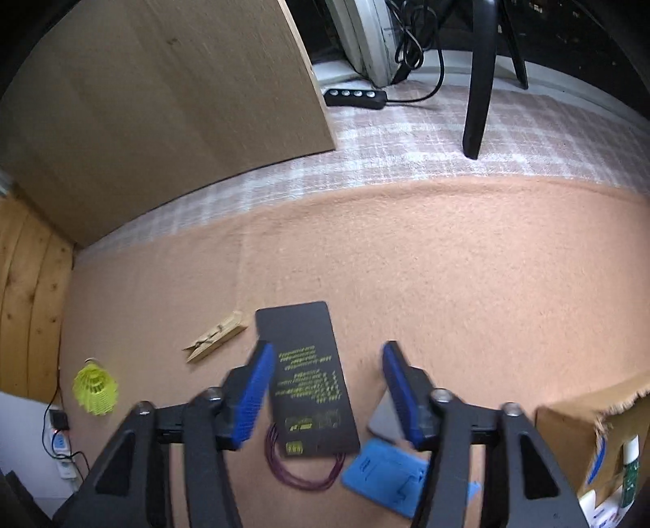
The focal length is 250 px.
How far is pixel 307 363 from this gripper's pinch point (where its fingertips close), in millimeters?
25

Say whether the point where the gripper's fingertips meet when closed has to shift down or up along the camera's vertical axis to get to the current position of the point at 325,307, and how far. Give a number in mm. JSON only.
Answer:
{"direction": "up", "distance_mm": 20}

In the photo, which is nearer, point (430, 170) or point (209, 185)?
point (430, 170)

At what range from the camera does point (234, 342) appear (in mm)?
168

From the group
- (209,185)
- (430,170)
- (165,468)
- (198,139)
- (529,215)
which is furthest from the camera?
(209,185)

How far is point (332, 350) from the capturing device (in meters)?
0.144

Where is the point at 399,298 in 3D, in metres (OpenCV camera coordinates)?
(0.043, 0.010, 0.143)

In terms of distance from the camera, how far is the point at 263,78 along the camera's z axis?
5.39 inches

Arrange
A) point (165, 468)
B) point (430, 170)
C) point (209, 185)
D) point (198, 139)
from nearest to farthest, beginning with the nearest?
point (165, 468) < point (430, 170) < point (198, 139) < point (209, 185)

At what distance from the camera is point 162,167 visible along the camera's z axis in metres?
0.209

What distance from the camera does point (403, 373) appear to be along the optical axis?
0.091 meters

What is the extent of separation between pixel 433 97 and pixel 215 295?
0.922 ft

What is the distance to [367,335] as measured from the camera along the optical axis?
0.143 m

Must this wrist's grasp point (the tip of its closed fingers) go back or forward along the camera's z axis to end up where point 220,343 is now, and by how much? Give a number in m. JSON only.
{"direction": "forward", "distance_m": 0.040}

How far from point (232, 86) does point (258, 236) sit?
5.04 inches

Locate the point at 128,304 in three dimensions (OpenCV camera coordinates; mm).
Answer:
(-234, 26, 228)

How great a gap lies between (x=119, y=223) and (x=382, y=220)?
392mm

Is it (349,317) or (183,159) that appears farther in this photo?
(183,159)

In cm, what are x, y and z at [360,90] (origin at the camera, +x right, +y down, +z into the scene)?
(3.5, -19.8, 20.3)

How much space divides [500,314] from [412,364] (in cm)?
6.1

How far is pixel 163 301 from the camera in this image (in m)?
0.206

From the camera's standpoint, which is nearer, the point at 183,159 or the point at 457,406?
the point at 457,406

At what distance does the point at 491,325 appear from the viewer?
0.121 m

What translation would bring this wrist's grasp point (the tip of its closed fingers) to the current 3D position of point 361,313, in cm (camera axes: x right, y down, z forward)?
(2.0, -1.7, 1.8)

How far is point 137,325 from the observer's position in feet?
0.694

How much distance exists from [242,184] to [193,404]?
0.206 metres

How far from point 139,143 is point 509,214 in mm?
336
